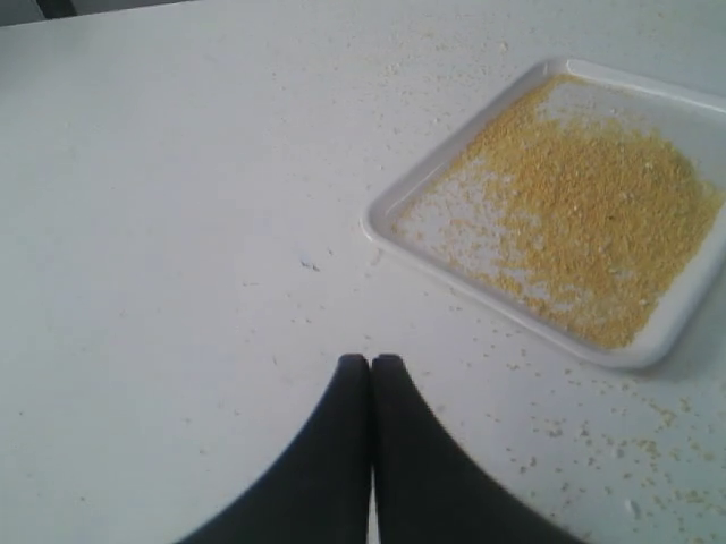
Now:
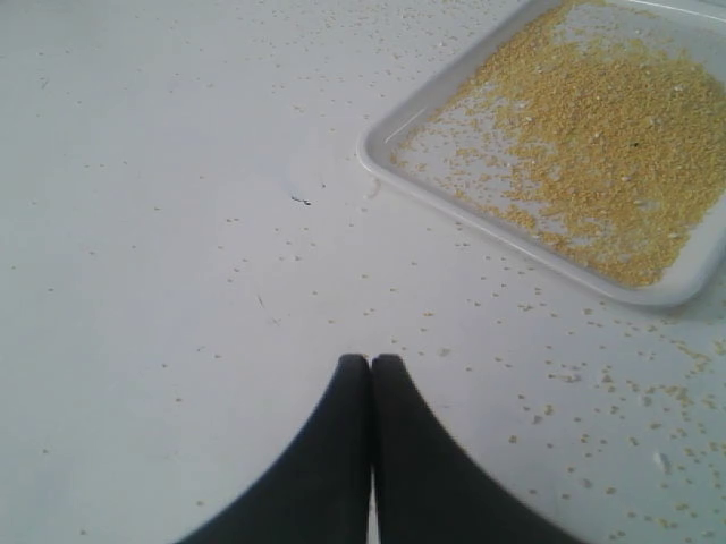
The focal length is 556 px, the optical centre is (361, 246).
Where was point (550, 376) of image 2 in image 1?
[534, 430]
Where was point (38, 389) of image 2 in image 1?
[74, 442]
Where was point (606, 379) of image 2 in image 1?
[584, 433]
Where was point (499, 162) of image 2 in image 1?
[489, 232]
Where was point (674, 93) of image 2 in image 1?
[645, 170]
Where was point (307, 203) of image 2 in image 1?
[316, 268]
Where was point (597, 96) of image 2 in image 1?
[576, 172]
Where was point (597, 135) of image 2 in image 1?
[576, 208]
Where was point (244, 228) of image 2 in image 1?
[259, 292]
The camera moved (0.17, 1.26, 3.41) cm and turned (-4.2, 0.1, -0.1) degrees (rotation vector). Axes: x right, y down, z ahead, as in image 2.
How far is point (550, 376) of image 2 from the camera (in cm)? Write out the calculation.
Same point in image 1: (534, 430)
Lens distortion: small
Without the rotation = (534, 430) rotated by (4.2, -0.1, 0.1) degrees = (529, 386)
Parallax in x = 529 - 550 = -21 px
Pixels from centre = 529 - 361 = 168 px
Depth = (focal length · move right - pixels from centre · move ahead) / parallax = (556 · 0.17 - 168 · 3.41) / (-21) = (94.52 - 572.88) / (-21) = -478.36 / (-21) = 22.8 cm
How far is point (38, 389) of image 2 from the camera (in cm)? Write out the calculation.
Same point in image 1: (74, 442)
Lens distortion: small
Without the rotation = (74, 442) rotated by (4.2, -0.1, 0.1) degrees = (79, 397)
Parallax in x = 79 - 38 = 41 px
Pixels from centre = 79 - 361 = -282 px
Depth = (focal length · move right - pixels from centre · move ahead) / parallax = (556 · 0.17 - (-282) · 3.41) / 41 = (94.52 - (-961.62)) / 41 = 1056.14 / 41 = 25.8 cm
